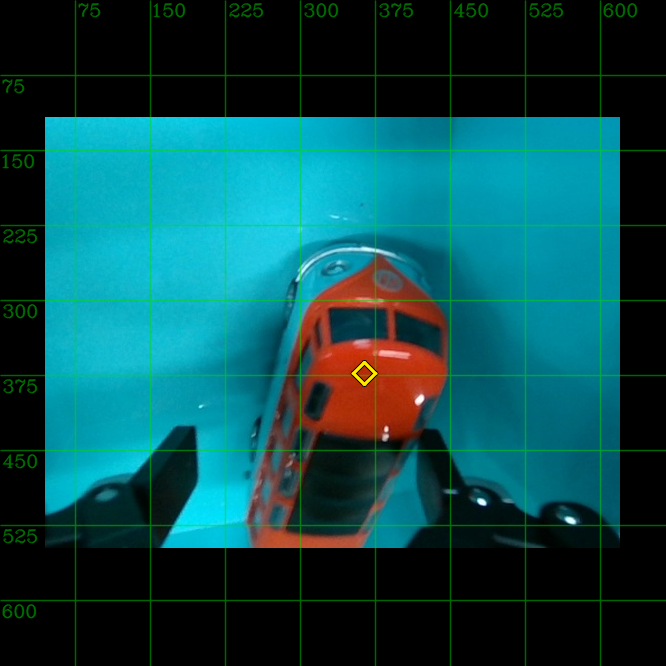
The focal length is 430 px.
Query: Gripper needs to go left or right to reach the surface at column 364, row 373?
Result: right
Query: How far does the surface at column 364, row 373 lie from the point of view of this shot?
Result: 11.9 cm
